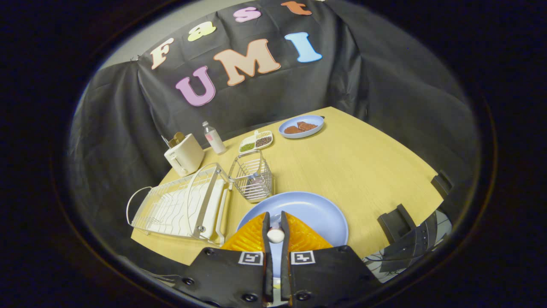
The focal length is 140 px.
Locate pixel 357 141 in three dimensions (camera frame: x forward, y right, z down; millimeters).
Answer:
(418, 282, -70)

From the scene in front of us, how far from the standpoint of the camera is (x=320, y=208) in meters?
0.262

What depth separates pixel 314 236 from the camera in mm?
92

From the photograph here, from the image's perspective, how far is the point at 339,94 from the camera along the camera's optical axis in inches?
30.95

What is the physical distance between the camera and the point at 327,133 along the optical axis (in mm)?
522

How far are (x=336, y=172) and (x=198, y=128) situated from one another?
0.997 m

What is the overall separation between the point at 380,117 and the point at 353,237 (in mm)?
978

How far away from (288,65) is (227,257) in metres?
0.987

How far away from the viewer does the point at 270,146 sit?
58.1 cm

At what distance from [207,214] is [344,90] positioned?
3.512 feet

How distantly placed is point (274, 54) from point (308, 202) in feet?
3.111

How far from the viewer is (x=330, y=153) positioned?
0.418m

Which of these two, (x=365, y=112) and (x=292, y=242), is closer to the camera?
(x=292, y=242)

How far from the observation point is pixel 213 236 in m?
0.280

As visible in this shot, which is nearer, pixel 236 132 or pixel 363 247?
pixel 363 247

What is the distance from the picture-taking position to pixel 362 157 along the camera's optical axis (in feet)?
1.168

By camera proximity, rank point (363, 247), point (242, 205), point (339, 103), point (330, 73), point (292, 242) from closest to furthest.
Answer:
point (292, 242) < point (363, 247) < point (242, 205) < point (330, 73) < point (339, 103)

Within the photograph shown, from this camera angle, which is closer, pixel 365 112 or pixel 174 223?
pixel 174 223

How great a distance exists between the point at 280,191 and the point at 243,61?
900mm

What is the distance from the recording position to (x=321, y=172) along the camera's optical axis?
1.210ft

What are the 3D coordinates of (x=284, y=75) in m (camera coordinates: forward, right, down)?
(0.736, 0.059, -0.609)

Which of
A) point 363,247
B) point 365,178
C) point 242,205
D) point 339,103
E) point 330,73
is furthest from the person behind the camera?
point 339,103

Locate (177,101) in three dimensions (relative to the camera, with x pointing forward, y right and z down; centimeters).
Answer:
(78.2, -74.2, -50.5)
